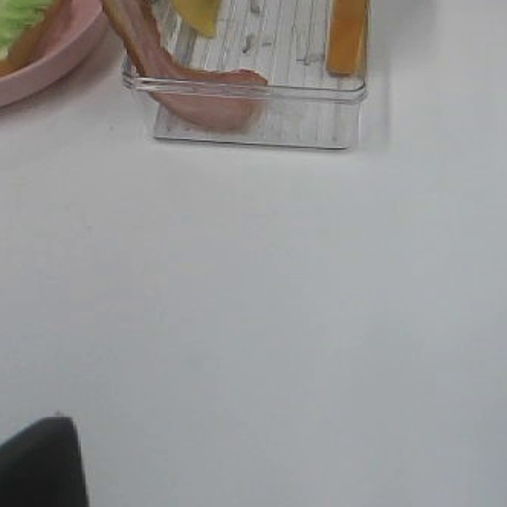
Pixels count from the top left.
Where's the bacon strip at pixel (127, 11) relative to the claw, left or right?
left

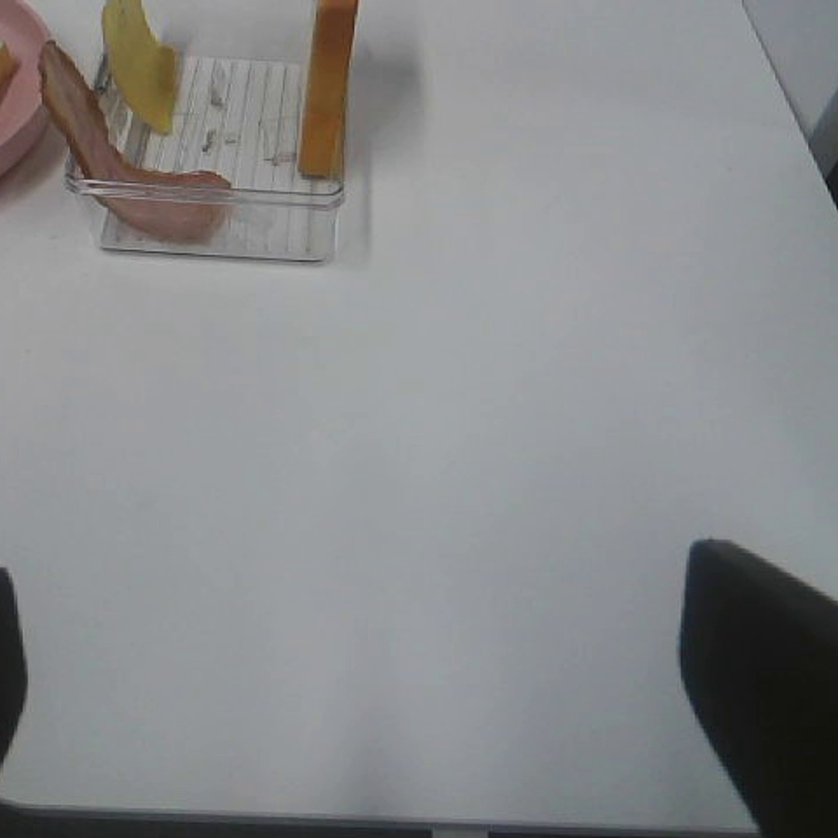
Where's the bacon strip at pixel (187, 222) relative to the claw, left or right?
left

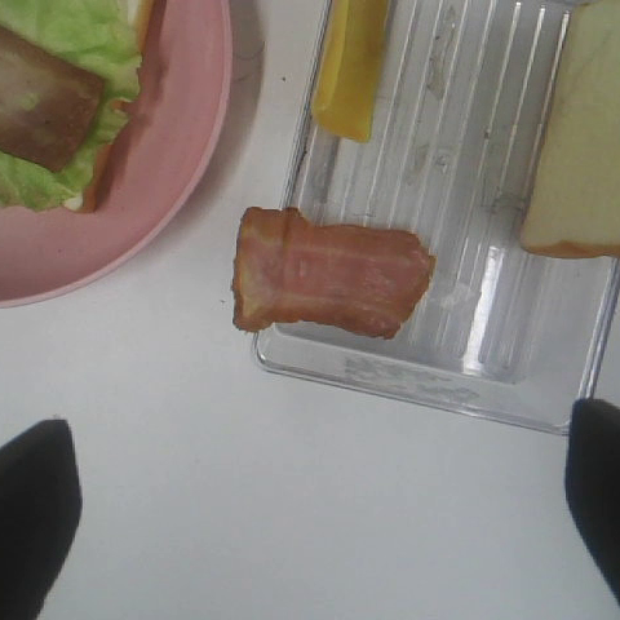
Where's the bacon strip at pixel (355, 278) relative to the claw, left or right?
right

